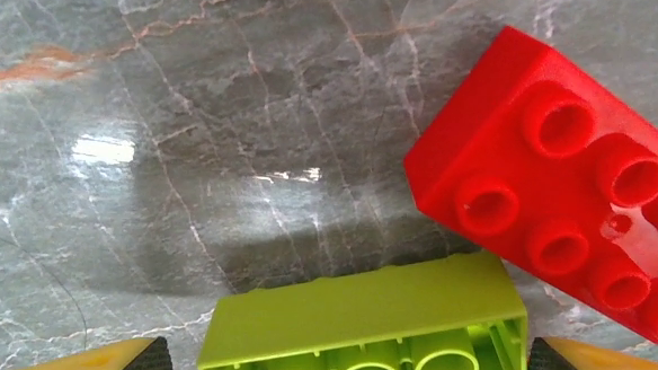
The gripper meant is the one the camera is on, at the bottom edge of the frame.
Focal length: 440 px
The lateral and vertical move bringing the gripper in line with the upturned green brick at (365, 342) is 0.1in to the right and 0.4in up.
